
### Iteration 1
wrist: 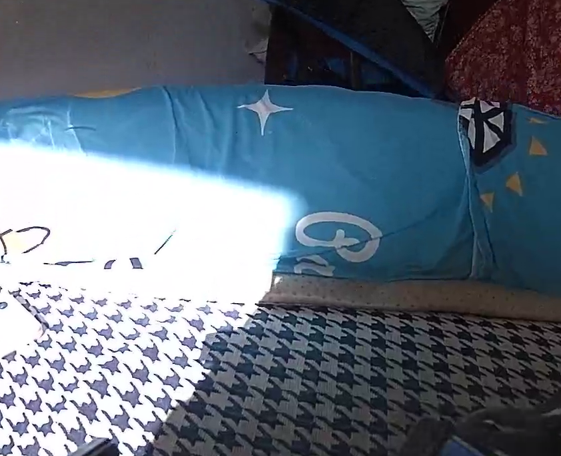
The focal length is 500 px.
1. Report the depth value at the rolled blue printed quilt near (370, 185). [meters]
approximately 0.445 meters
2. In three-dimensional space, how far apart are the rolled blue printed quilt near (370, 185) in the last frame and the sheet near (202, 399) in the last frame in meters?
approximately 0.239 meters

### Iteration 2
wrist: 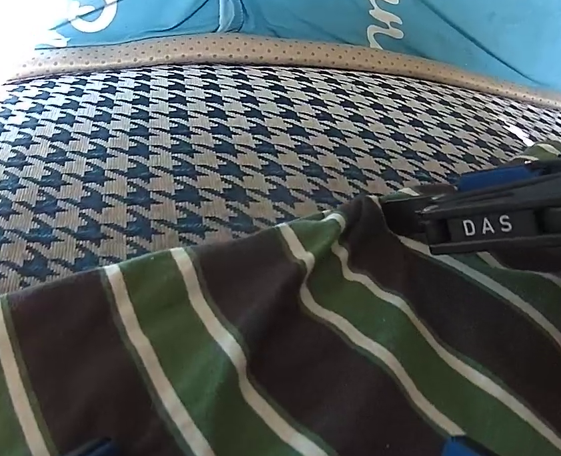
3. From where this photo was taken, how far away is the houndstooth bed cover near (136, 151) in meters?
approximately 0.281 meters
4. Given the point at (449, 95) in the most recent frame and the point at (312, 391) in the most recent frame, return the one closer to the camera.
the point at (312, 391) in the most recent frame
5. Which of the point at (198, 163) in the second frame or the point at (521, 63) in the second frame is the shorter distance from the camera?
the point at (198, 163) in the second frame
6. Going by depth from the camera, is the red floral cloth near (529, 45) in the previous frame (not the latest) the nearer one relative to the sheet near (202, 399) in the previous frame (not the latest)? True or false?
false
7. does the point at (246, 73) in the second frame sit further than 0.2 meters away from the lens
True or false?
true
